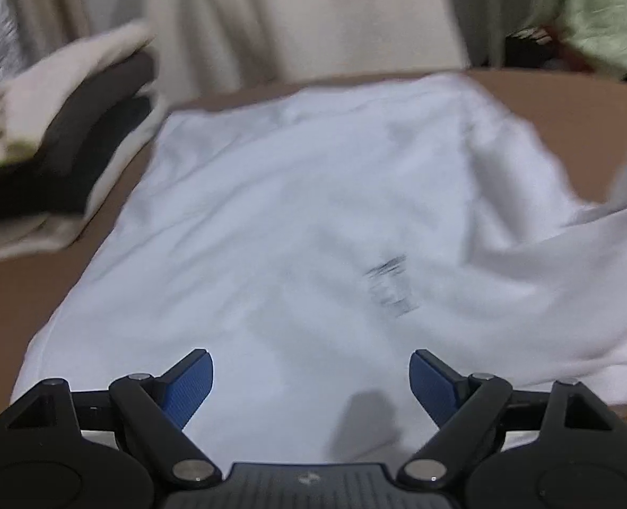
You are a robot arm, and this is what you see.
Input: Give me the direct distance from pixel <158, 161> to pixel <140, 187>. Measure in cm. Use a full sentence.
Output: The distance from pixel <158, 161> to pixel <140, 187> is 6.1 centimetres.
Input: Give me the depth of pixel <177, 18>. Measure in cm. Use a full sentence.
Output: From the viewpoint of this photo, pixel <177, 18> is 72.3 centimetres away.
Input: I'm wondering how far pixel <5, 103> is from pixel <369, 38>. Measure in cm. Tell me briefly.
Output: Straight-line distance, pixel <369, 38> to pixel <5, 103>: 66.8 centimetres.
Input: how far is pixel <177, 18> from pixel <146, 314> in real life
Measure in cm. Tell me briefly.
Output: Straight-line distance, pixel <146, 314> to pixel <177, 18>: 74.8 centimetres.
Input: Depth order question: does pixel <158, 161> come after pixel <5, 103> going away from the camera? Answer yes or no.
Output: Yes
